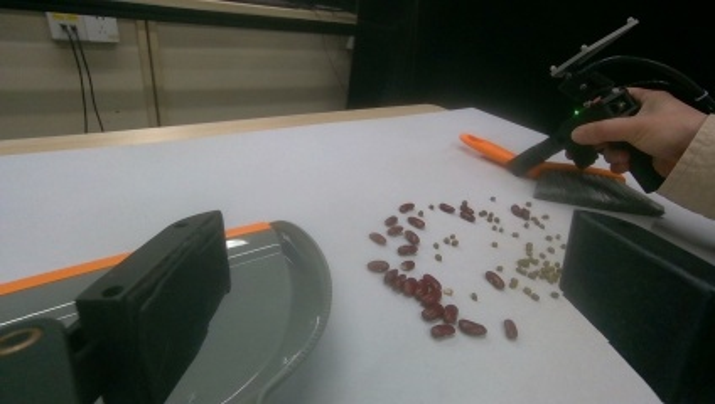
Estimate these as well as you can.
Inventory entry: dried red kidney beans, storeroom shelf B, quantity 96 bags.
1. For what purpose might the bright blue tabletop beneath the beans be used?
The tabletop is white, not blue.
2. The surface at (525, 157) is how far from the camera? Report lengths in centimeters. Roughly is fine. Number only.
43
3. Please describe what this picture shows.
A hand-held gripper device grasps a brush with an orange handle over a white tabletop strewn with dark red and small green beans, while a grey dustpan with an orange edge lies on the left between black gripper jaws.
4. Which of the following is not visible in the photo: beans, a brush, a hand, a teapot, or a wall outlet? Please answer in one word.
Teapot
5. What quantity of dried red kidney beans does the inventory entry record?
96 bags
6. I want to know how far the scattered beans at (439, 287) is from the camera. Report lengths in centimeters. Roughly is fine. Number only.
25
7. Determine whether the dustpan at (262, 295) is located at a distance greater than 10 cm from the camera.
yes
